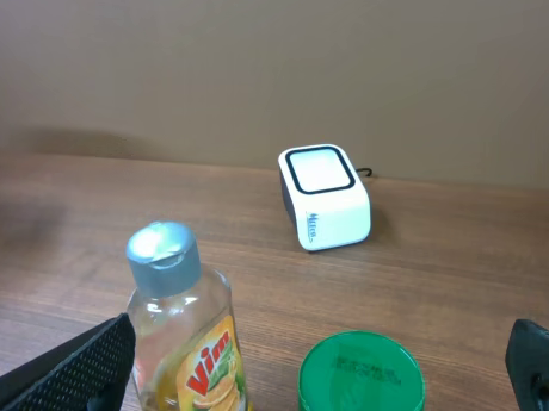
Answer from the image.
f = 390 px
Moving leftward in the image from the green-lidded jar, is the gripper heading toward or away from the bottle located at (187, 374)?
Toward
If the camera image were mistakenly flipped horizontally, would the bottle located at (187, 374) appear to the left or right of the gripper?
Right
